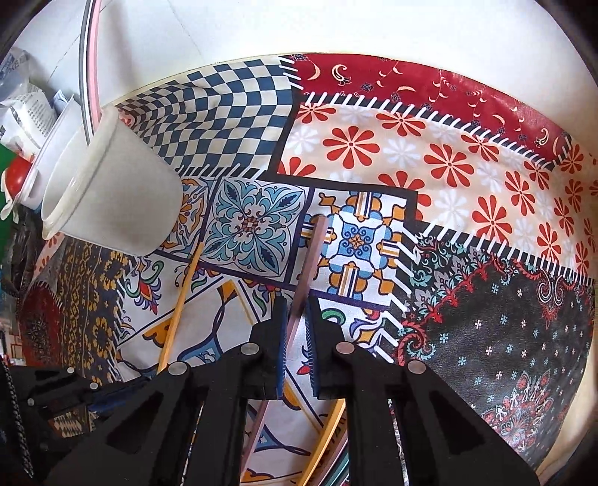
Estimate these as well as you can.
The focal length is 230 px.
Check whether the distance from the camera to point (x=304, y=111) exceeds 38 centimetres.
No
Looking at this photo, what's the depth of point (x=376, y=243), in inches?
Approximately 5.0 inches.
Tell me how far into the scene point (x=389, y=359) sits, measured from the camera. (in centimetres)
Approximately 11.0 centimetres.
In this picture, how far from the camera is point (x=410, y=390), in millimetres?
It's about 55 millimetres away.
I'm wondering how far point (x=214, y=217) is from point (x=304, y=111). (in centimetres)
11.1 centimetres
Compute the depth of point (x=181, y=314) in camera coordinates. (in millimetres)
That's 141 millimetres.
